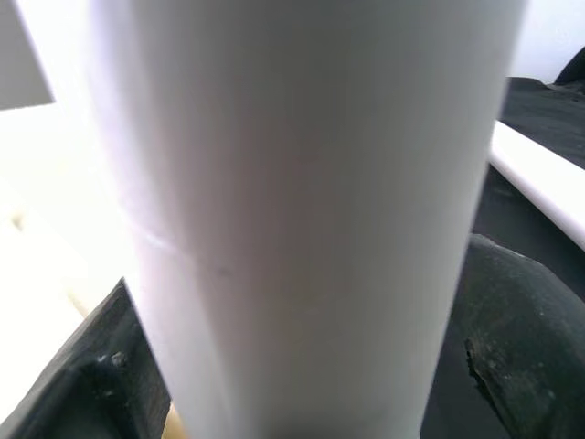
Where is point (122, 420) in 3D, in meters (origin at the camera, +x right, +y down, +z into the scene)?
(-0.029, 0.035, 0.063)

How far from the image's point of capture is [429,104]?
0.052m

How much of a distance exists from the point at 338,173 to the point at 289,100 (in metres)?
0.010

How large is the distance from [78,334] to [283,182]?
46 mm

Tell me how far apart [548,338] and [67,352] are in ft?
0.254

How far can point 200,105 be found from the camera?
4.4 cm

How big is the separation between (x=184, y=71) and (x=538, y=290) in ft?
0.219

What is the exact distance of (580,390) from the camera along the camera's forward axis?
0.054 metres

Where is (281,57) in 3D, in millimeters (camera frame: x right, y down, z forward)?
(-1, -17, 39)

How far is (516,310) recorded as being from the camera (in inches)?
2.52

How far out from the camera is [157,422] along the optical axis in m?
0.069

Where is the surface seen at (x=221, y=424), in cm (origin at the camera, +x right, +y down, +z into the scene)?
(-1.3, 3.8, 6.7)

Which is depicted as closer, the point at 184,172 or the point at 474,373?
the point at 184,172

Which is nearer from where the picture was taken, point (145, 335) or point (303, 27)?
point (303, 27)

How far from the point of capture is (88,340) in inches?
2.35

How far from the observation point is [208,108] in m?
0.043

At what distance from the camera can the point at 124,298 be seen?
6.8 cm

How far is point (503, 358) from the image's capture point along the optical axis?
0.066 meters

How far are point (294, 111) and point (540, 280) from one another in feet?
0.183

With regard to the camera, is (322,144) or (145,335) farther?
(145,335)
